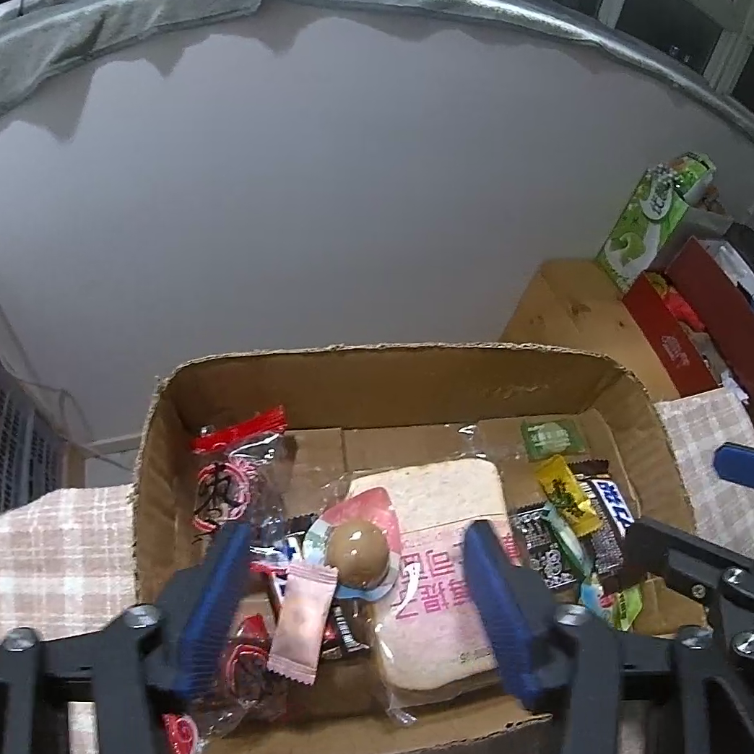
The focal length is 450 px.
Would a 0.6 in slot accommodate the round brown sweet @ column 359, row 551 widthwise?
no
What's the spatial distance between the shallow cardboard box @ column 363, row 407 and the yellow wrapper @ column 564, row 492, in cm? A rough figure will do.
12 cm
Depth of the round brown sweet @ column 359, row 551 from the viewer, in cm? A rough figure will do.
17 cm
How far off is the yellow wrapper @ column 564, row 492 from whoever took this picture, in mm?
223 mm
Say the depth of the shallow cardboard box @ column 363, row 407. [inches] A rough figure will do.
9 in
